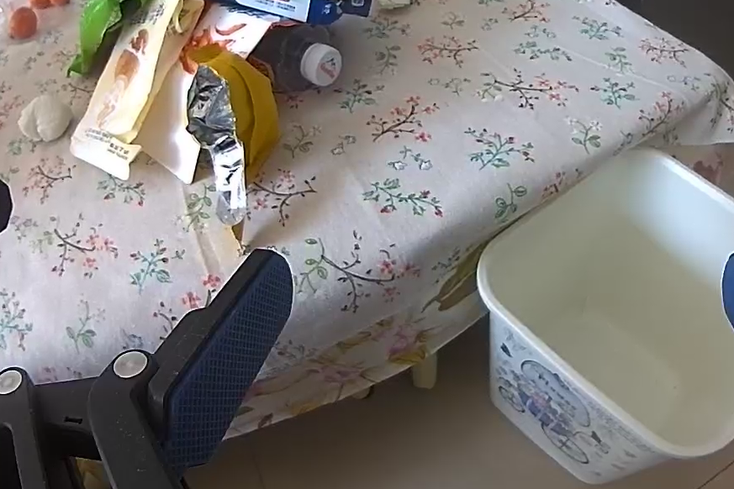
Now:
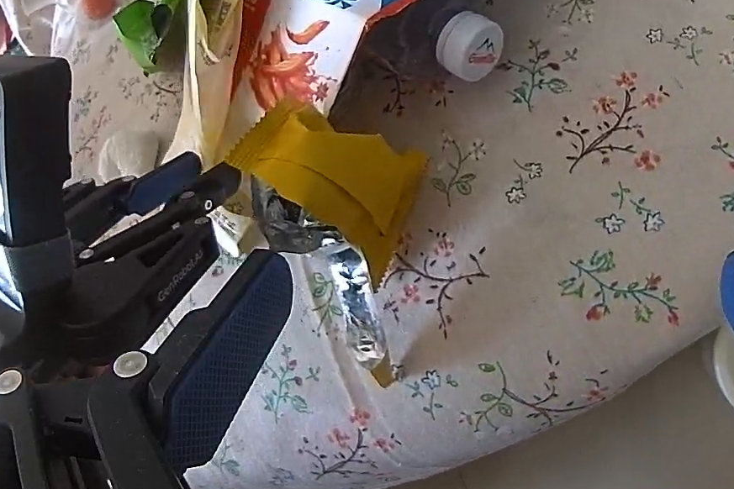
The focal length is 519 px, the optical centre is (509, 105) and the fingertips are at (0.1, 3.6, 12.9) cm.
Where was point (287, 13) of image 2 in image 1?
[218, 19]
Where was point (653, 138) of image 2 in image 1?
[427, 127]
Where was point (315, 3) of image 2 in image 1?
[238, 15]
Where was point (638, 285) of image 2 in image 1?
[415, 195]
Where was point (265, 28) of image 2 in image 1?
[200, 27]
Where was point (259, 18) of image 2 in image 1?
[198, 20]
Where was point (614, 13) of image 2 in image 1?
[409, 70]
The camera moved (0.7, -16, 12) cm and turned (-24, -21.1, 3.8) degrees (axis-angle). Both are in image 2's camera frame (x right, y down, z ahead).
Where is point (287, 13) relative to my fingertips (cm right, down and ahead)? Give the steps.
Match in image 1: (218, 19)
Lens distortion: significant, but it mostly cancels in the depth
With the camera's turn undone = (218, 19) rotated by (24, 21.1, -3.8) degrees = (399, -193)
Parallax in y = -193 - 13 = -206 px
Pixels from centre = -193 - 105 = -298 px
Depth = (focal length · move down - pixels from centre · move ahead) / parallax = (519 · (-16) - (-298) · 12) / (-206) = (-8304 - (-3576)) / (-206) = -4728 / (-206) = 23.0 cm
Right of the camera ≈ -10.6 cm
Down from the camera ≈ -4.4 cm
Offset = (right, down, depth) - fingertips = (-10.6, -4.4, 23.0) - (0.1, 3.6, 12.9) = (-10.7, -8.0, 10.1) cm
If I closed now, would that point be between the fingertips? no
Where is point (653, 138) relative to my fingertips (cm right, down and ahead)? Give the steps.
Match in image 1: (427, 127)
Lens distortion: small
With the camera's turn undone = (427, 127) rotated by (24, 21.1, -3.8) degrees = (618, -105)
Parallax in y = -105 - 138 = -243 px
Pixels from centre = -105 - 105 = -210 px
Depth = (focal length · move down - pixels from centre · move ahead) / parallax = (519 · (-16) - (-210) · 12) / (-243) = (-8304 - (-2520)) / (-243) = -5784 / (-243) = 23.8 cm
Right of the camera ≈ 6.8 cm
Down from the camera ≈ 1.6 cm
Offset = (right, down, depth) - fingertips = (6.8, 1.6, 23.8) - (0.1, 3.6, 12.9) = (6.7, -2.0, 10.9) cm
If I closed now, would that point be between the fingertips? no
